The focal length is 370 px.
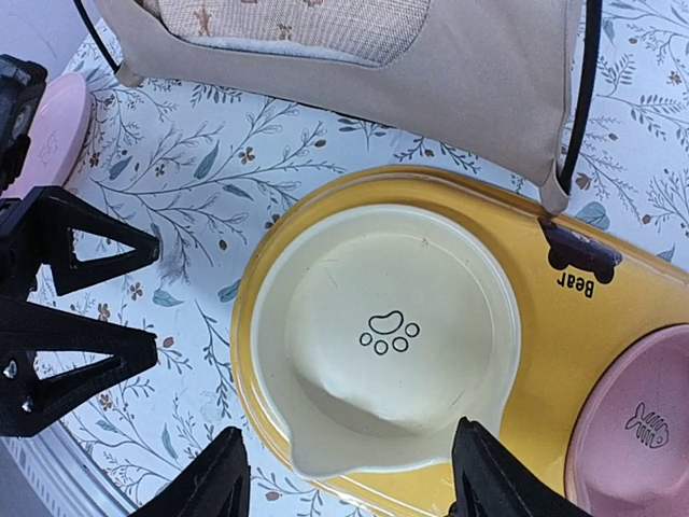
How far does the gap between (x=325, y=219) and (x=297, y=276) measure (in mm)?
34

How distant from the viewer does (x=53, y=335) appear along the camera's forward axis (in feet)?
0.330

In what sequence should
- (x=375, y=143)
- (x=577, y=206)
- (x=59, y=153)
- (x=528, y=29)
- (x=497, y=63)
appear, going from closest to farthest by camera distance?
(x=528, y=29) → (x=497, y=63) → (x=577, y=206) → (x=375, y=143) → (x=59, y=153)

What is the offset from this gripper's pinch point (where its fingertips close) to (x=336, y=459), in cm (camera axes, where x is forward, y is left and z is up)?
(5.8, 0.6, -4.1)

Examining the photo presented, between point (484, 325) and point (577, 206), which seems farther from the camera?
point (577, 206)

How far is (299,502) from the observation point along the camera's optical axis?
0.201m

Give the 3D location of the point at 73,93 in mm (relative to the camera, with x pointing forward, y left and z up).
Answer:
(335, 336, 201)

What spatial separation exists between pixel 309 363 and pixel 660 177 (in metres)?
0.262

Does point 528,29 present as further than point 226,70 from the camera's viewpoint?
No

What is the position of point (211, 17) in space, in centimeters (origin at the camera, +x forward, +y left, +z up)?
(21.0, 9.5, 16.8)

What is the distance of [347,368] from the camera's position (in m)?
0.186

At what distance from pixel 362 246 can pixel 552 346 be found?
4.26 inches

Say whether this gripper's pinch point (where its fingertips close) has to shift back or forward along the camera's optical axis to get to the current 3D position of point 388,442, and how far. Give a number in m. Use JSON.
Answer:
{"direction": "forward", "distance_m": 0.075}

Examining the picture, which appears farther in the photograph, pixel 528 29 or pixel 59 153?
pixel 59 153

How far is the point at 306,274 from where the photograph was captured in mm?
195

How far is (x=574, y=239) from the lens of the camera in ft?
0.520

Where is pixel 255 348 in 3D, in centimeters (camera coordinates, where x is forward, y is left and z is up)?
(17.2, 4.4, -4.5)

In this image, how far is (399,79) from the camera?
17.4 cm

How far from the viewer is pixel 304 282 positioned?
196mm

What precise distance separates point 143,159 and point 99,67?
215mm

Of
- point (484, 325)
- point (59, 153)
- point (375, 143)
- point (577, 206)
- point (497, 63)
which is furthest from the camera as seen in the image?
point (59, 153)

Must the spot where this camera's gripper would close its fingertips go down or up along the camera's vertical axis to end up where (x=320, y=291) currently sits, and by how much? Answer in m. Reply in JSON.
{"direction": "up", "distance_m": 0.034}

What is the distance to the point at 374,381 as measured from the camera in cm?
18.2

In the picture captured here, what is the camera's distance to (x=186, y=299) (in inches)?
9.78

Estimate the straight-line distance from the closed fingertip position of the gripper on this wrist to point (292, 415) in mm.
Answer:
83

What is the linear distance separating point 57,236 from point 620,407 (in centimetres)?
32.5

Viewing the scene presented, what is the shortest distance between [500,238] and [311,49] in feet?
0.507
